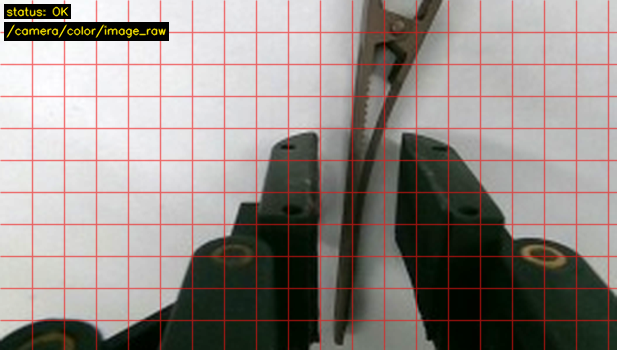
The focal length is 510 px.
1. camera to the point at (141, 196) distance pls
It's roughly 115 millimetres from the lens.
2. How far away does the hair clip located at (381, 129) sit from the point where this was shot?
It's roughly 106 millimetres from the lens.
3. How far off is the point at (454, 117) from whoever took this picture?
About 109 millimetres from the camera.
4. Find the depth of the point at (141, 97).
112 millimetres from the camera.
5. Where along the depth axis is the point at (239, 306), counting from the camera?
Roughly 61 millimetres.
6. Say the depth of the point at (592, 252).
111 millimetres.
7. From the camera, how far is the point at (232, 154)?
Estimated at 113 millimetres.
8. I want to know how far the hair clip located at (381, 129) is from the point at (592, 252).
That's roughly 55 millimetres.
